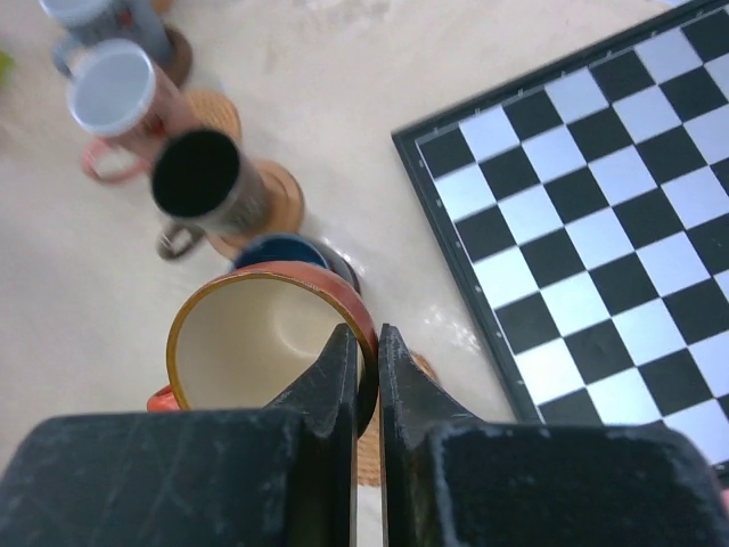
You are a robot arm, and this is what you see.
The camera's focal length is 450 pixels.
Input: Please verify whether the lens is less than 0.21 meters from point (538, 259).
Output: Nope
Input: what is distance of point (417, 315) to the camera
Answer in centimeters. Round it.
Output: ~35 centimeters
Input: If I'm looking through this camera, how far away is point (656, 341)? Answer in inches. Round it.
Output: ~12 inches
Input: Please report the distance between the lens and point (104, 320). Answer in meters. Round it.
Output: ~0.39 meters
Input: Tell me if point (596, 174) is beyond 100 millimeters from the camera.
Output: Yep
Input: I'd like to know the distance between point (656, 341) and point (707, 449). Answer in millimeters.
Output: ~73 millimeters
